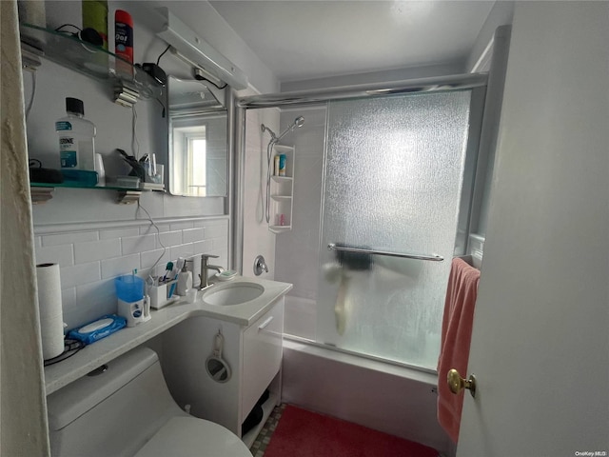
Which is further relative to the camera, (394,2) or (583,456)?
(394,2)

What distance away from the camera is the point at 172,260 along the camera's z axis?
1.27 m

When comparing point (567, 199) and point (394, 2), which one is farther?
point (394, 2)

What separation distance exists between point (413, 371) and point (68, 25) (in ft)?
7.32

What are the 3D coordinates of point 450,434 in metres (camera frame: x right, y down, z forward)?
(0.65, 0.92, 1.08)

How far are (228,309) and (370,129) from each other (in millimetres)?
1311

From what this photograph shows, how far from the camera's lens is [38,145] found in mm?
759

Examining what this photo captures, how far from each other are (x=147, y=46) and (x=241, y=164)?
0.77 meters

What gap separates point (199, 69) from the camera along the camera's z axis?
132 cm

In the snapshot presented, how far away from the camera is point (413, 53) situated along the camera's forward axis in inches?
66.9

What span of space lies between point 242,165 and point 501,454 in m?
1.75

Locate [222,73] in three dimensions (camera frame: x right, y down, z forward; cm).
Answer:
(-47, -89, 139)

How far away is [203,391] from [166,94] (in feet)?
4.72

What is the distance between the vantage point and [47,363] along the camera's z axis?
2.25 ft

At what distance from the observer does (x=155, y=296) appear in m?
1.07

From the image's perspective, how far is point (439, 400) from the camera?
3.78 feet

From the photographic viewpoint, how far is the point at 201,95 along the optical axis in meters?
1.38

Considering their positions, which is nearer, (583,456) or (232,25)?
(583,456)

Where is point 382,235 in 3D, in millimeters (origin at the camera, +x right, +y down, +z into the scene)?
(494, 46, 1542)

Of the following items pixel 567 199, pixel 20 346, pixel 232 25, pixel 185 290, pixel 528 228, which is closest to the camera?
pixel 20 346

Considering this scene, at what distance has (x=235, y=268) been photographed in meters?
1.77

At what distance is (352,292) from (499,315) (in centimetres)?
114

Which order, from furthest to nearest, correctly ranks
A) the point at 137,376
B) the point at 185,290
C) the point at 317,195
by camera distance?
the point at 317,195 > the point at 185,290 > the point at 137,376
